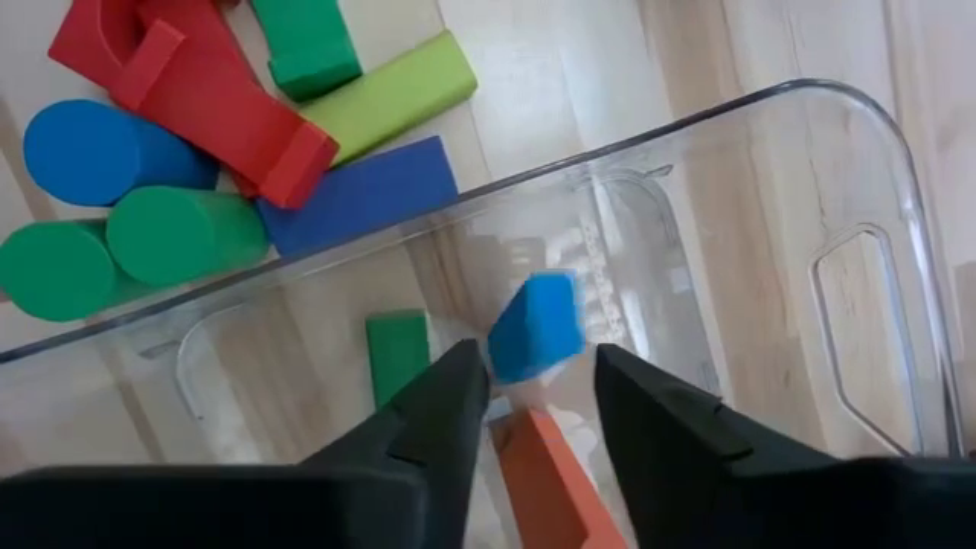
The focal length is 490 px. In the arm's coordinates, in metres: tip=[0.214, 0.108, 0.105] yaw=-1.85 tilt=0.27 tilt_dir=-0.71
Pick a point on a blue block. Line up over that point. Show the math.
Blue block: at (391, 188)
Where the gripper would land: (491, 291)
Offset right in the image ≈ -0.041 m
Offset up in the image ≈ 0.044 m
Image right, in the arm's axes = (cos(yaw), sin(yaw)) = (cos(-1.85), sin(-1.85)) = (-0.276, -0.961)
Image up, in the arm's axes = (-sin(yaw), cos(yaw)) = (0.961, -0.276)
Move = offset right · image right + offset up · image up = -0.041 · (-0.276, -0.961) + 0.044 · (0.961, -0.276) = (0.054, 0.027) m
Target = tip + move = (0.214, 0.108) + (0.054, 0.027) = (0.268, 0.135) m
Distance to move = √(0.054² + 0.027²) = 0.060 m
Lined up to begin with (within 0.02 m)? 0.060 ≥ 0.02, so no
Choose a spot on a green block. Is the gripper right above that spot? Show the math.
Green block: at (424, 81)
Where the gripper would land: (491, 291)
Offset right in the image ≈ -0.027 m
Offset up in the image ≈ 0.085 m
Image right, in the arm's axes = (cos(yaw), sin(yaw)) = (cos(-1.85), sin(-1.85)) = (-0.276, -0.961)
Image up, in the arm's axes = (-sin(yaw), cos(yaw)) = (0.961, -0.276)
Move = offset right · image right + offset up · image up = -0.027 · (-0.276, -0.961) + 0.085 · (0.961, -0.276) = (0.089, 0.002) m
Target = tip + move = (0.214, 0.108) + (0.089, 0.002) = (0.303, 0.110) m
Distance to move = √(0.089² + 0.002²) = 0.089 m
Lined up (within 0.02 m)? 0.089 ≥ 0.02, so no
